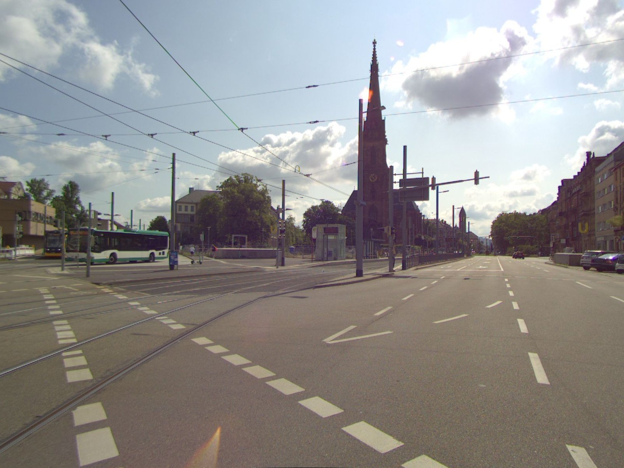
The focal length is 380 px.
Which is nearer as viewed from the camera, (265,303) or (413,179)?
(265,303)

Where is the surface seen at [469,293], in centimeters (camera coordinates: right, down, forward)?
(510, 185, 1245)

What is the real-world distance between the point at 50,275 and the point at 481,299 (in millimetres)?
18987

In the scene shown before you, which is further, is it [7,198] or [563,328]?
[7,198]

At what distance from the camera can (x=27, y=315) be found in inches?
343

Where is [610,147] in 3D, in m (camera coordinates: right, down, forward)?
(51.36, -14.30, 66.83)

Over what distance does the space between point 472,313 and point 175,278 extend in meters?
14.0

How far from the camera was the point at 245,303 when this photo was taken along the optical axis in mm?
10588

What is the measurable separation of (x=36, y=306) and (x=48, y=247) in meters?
43.8

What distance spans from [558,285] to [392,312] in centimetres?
986

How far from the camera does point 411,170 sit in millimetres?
26203

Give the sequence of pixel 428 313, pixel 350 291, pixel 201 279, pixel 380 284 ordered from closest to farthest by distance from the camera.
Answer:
pixel 428 313 < pixel 350 291 < pixel 380 284 < pixel 201 279

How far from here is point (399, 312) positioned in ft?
30.4

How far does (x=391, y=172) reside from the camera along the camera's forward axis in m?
26.6

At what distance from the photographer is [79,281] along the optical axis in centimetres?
1601

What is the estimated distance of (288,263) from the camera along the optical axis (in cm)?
3357

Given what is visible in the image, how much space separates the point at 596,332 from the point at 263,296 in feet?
27.7

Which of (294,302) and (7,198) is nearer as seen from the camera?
(294,302)

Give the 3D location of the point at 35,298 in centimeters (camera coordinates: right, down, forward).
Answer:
(-825, 184, 1135)

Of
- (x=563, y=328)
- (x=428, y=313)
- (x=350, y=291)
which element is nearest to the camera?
(x=563, y=328)

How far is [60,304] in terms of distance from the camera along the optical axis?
1030 cm

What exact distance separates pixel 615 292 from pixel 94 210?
891 inches

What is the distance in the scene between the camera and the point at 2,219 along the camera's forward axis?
52.2 meters
